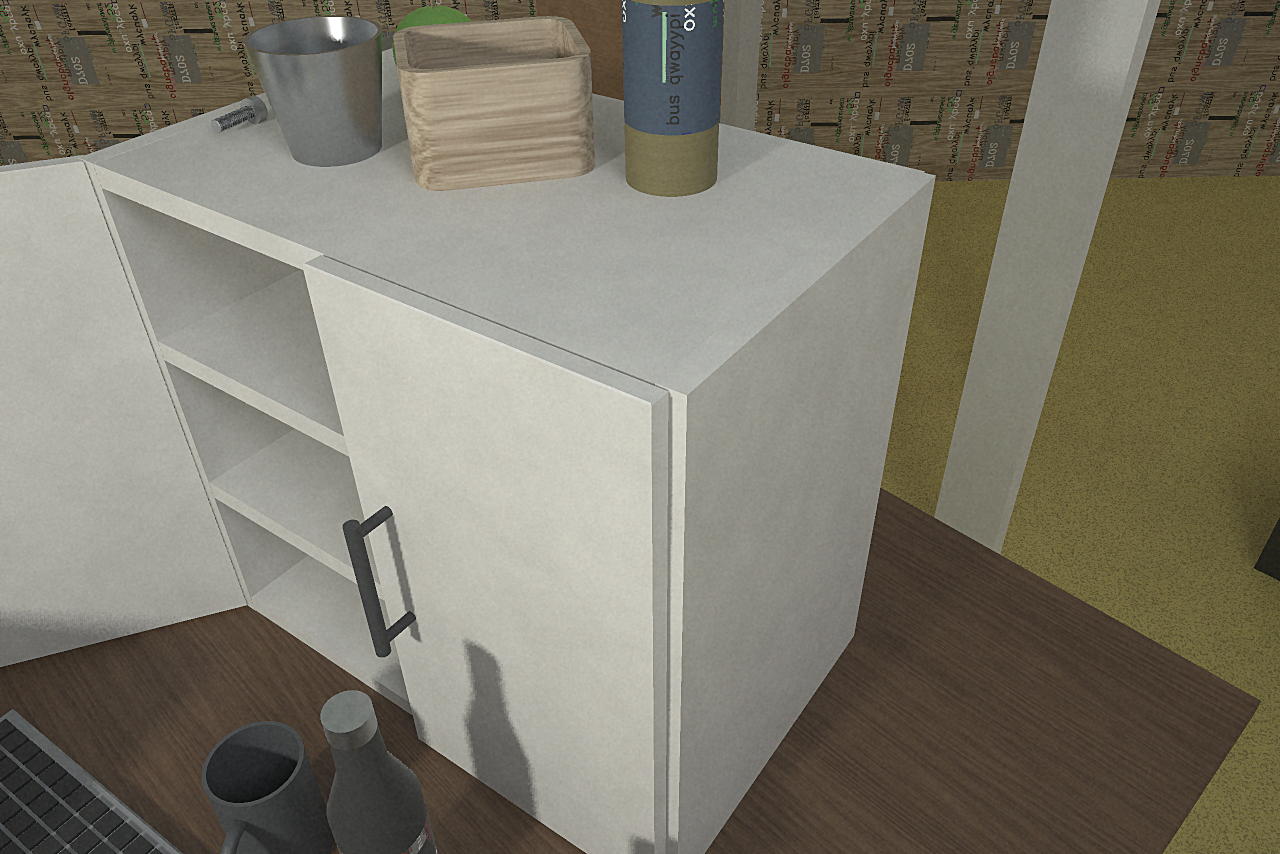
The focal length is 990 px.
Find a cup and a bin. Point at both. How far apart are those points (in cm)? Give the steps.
Cup: at (323, 85), depth ≈ 63.2 cm
Bin: at (496, 101), depth ≈ 61.3 cm
Offset in the image plane ≈ 11.4 cm
Depth offset = 63.2 - 61.3 = 1.9 cm
Distance = √(offset in the image plane² + depth offset²) = √(11.4² + 1.9²) = 11.6 cm
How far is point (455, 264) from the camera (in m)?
0.56
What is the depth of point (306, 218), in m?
0.61
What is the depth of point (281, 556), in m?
0.96
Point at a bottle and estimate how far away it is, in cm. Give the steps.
Pixel: (371, 785)
Edge pixels: (331, 787), (408, 768)
Size in pixels = √((408 - 331)² + (787 - 768)²) = 79 px
Actual size ≈ 4.8 cm
Distance from the camera = focal length · actual size / size in pixels = 990 · 4.8 / 79 = 60.2 cm
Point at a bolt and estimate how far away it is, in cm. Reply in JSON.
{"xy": [247, 113], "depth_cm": 72.6}
